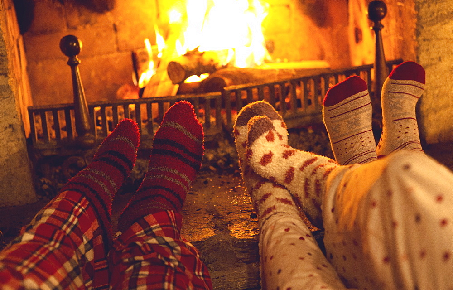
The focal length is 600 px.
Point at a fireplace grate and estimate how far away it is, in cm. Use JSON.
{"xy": [204, 105], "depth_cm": 134.8}
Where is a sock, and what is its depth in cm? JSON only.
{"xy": [169, 166], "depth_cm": 102.8}
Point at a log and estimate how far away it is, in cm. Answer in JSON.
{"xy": [261, 74], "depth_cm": 153.3}
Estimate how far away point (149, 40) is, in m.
1.70
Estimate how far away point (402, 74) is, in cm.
116.3
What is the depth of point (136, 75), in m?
1.71
